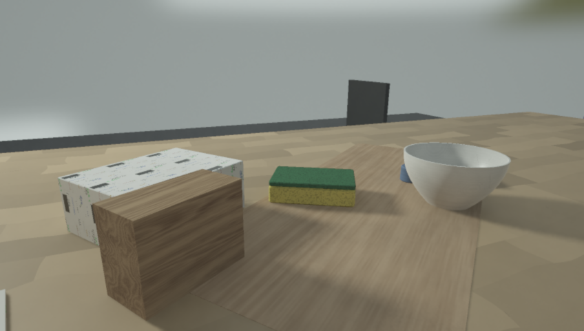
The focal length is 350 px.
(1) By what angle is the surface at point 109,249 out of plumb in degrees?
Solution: 0 degrees
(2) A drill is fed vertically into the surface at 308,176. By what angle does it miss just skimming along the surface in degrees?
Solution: 90 degrees
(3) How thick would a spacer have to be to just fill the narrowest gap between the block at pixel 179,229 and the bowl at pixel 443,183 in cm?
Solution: 22.2cm
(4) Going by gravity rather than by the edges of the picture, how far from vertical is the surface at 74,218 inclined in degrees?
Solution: 0 degrees
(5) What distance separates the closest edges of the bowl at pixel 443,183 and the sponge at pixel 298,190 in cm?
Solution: 6.6cm
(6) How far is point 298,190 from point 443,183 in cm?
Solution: 17.0cm
